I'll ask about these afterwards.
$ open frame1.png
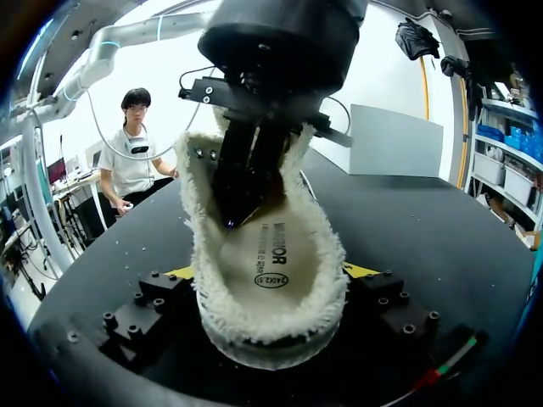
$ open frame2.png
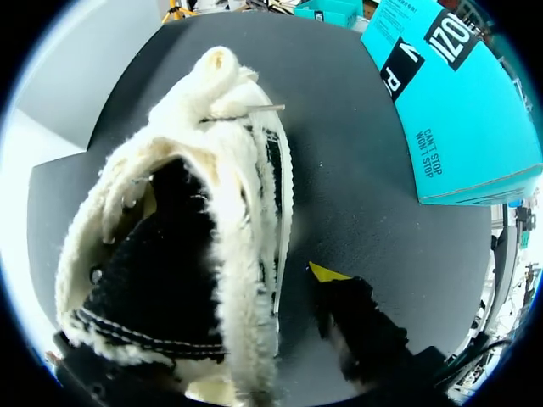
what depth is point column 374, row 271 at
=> 130 millimeters
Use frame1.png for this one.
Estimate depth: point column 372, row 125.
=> 286 millimeters
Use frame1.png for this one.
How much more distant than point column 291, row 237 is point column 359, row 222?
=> 49 millimeters
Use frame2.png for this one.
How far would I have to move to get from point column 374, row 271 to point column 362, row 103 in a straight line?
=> 167 millimeters
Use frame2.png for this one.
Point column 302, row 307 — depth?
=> 122 millimeters
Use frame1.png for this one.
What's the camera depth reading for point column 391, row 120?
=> 276 millimeters
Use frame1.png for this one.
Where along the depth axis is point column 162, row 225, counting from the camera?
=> 185 millimeters
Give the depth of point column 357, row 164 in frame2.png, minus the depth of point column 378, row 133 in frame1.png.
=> -150 millimeters
